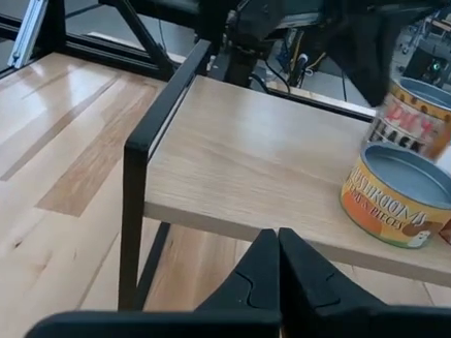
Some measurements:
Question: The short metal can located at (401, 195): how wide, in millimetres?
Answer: 60 mm

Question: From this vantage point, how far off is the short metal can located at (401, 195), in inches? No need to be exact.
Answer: 7 in from the camera.

